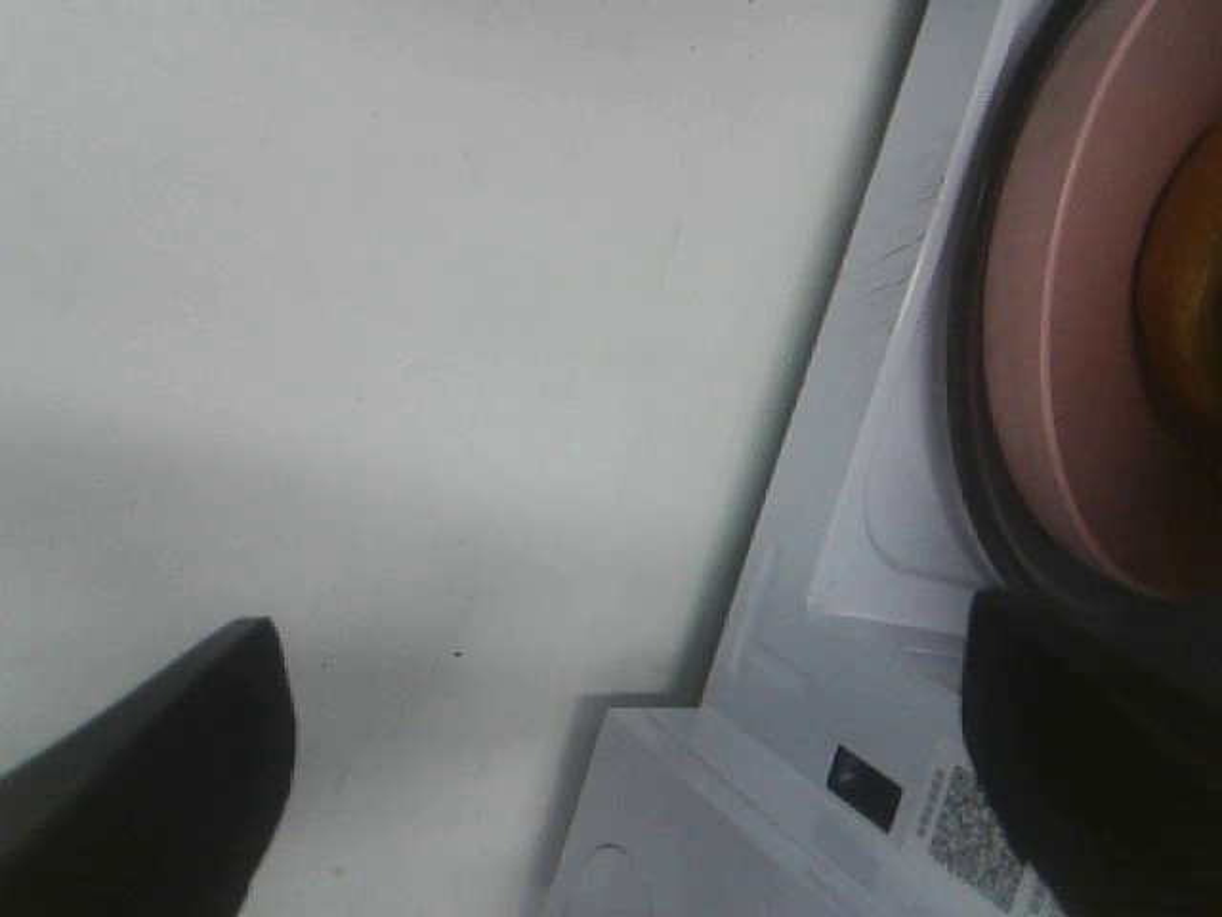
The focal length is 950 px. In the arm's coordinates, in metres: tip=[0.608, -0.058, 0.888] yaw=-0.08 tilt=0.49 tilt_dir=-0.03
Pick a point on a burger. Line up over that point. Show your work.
Burger: at (1186, 287)
Spot straight below the gripper: (341, 390)
Offset right in the picture ≈ 0.243 m
Offset up in the picture ≈ 0.013 m
Picture right, in the arm's axes = (cos(yaw), sin(yaw)) = (cos(-0.08), sin(-0.08)) = (0.997, -0.080)
Picture up, in the arm's axes = (-sin(yaw), cos(yaw)) = (0.080, 0.997)
Move = offset right * picture right + offset up * picture up = 0.243 * (0.997, -0.080) + 0.013 * (0.080, 0.997) = (0.243, -0.006) m
Goal = tip + move = (0.608, -0.058) + (0.243, -0.006) = (0.851, -0.064) m
Length of the move = sqrt(0.243^2 + (-0.006)^2) = 0.243 m
Lined up before moving (within 0.02 m)? 0.243 >= 0.02, so no
